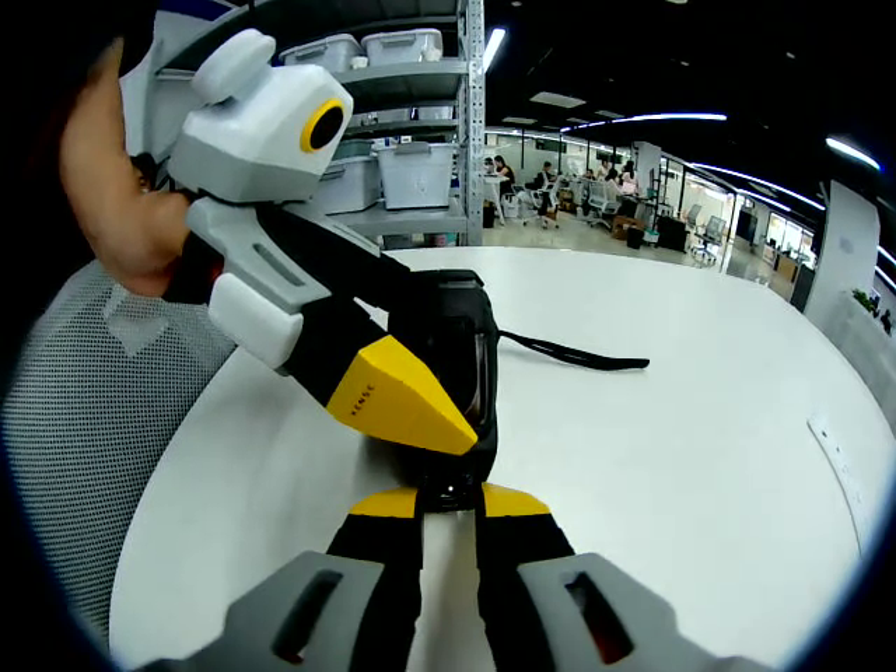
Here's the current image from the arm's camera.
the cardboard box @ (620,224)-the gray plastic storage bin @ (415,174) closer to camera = The gray plastic storage bin
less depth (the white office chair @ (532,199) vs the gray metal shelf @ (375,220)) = The gray metal shelf
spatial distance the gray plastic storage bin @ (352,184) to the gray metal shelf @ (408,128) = 1.122 metres
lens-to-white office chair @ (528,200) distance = 4.017 metres
